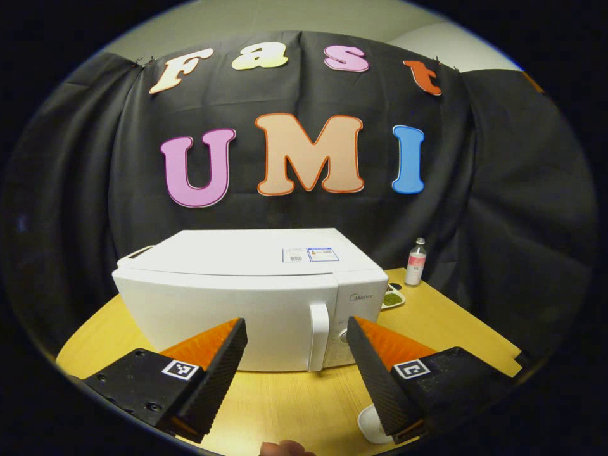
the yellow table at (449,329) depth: 0.358 metres
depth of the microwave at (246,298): 0.218 metres
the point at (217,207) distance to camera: 0.624 metres
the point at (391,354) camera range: 0.081 metres
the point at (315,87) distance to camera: 0.545 metres
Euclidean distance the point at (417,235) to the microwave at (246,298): 0.707 metres
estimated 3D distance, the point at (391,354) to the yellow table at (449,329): 0.485 metres
